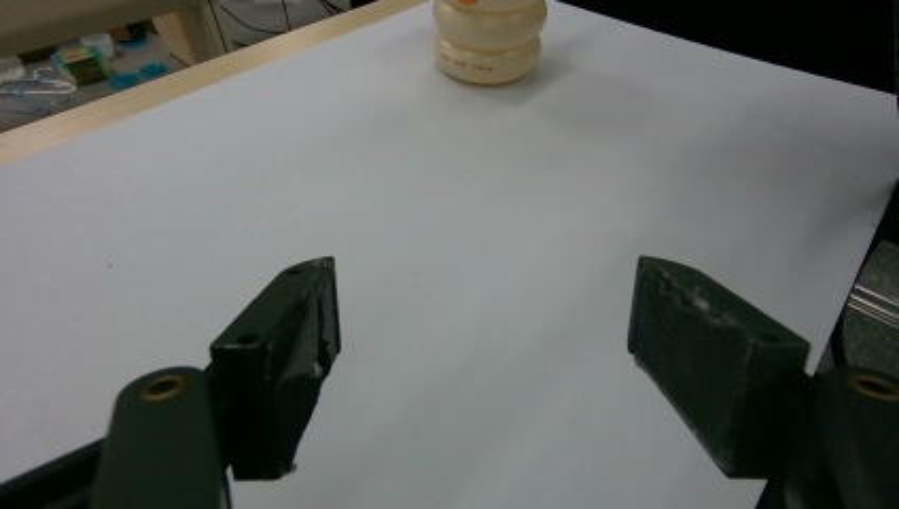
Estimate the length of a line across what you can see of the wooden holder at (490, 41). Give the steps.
Real size ≈ 9.5 cm
Edge pixels: (435, 43), (539, 43)
Size in pixels = 539 - 435 = 104 px
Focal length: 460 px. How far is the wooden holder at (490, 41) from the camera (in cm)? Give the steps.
Distance = focal length × real size / size in pixels = 460 × 9.5 / 104 = 42.0 cm
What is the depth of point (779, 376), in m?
0.067
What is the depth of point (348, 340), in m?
0.247
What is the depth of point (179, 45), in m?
1.860
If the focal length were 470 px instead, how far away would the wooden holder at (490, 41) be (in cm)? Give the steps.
Distance = focal length × real size / size in pixels = 470 × 9.5 / 104 = 42.9 cm
